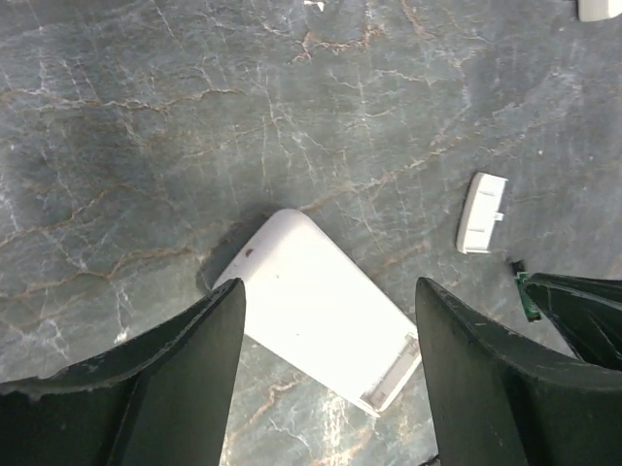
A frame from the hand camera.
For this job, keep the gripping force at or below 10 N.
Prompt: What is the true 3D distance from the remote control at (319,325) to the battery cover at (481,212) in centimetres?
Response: 13.1 centimetres

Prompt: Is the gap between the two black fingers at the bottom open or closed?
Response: The two fingers are open, with a clear gap between them.

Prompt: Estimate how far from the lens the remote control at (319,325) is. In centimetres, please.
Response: 18.9 centimetres

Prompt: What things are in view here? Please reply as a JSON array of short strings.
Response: ["rounded white device", "small white piece with a tab", "slim dark-green object", "two black gripper fingers", "black shape at the right edge", "white object in the top right corner", "dark grey marble-patterned surface"]

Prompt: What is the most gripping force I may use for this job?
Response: 10 N

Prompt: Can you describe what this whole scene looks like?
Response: A rounded white device lies on a dark grey, marble-patterned surface, seen between two black gripper fingers. To its right are a small white piece with a tab and a slim dark-green object beside a black shape at the edge. Part of another white object shows in the top right corner.

